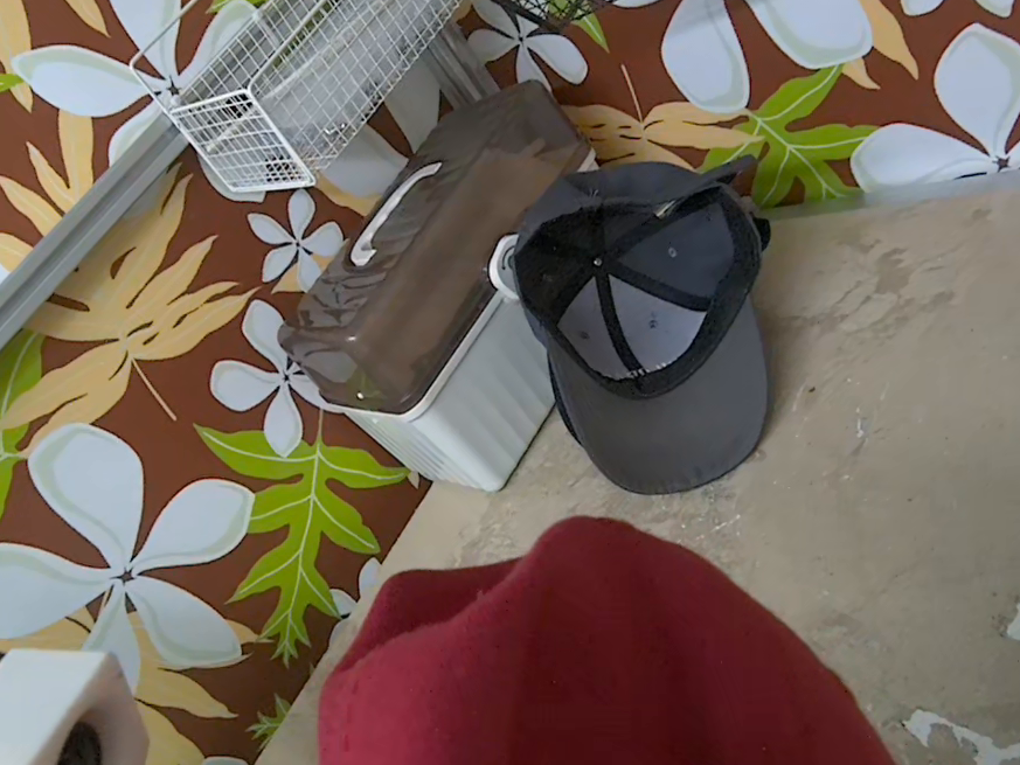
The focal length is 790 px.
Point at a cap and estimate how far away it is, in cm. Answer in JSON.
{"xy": [640, 241], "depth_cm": 68.7}
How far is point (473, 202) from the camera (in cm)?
70.8
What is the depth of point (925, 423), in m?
0.514
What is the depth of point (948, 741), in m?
0.397
